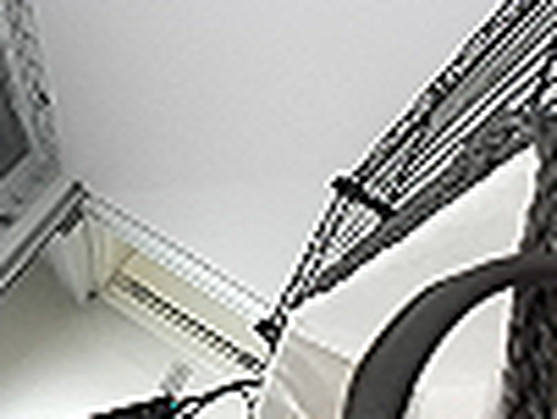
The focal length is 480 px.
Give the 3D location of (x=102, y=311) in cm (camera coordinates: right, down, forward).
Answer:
(-99.0, 57.3, 266.6)

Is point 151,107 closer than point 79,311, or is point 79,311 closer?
point 151,107

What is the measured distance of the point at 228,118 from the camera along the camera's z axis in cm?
98.5

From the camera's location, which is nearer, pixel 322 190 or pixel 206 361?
pixel 322 190

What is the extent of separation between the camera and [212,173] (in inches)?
46.35

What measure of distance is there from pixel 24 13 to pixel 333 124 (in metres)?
0.730

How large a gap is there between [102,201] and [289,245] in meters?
0.748

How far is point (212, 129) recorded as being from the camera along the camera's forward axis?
1043 mm

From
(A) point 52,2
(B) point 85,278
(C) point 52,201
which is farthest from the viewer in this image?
(B) point 85,278

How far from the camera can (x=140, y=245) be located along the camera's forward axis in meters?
1.720

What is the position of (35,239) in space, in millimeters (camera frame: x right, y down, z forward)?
(-772, 97, 1511)

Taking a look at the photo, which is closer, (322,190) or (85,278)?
(322,190)

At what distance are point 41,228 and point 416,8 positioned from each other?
1336 mm

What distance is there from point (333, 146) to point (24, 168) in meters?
1.130

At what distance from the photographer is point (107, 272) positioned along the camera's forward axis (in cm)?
262.3

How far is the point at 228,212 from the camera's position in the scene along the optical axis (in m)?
1.277

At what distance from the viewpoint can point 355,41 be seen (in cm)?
71.3

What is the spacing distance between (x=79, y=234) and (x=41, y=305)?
1013 millimetres

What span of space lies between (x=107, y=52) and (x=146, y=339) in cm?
201.6

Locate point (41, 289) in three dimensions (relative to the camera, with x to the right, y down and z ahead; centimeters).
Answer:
(-134.5, 45.4, 268.7)

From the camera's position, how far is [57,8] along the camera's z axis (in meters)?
0.979

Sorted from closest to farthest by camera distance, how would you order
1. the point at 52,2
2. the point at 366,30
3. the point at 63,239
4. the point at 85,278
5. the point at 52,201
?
the point at 366,30 → the point at 52,2 → the point at 52,201 → the point at 63,239 → the point at 85,278

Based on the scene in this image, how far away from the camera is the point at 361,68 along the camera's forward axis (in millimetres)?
745
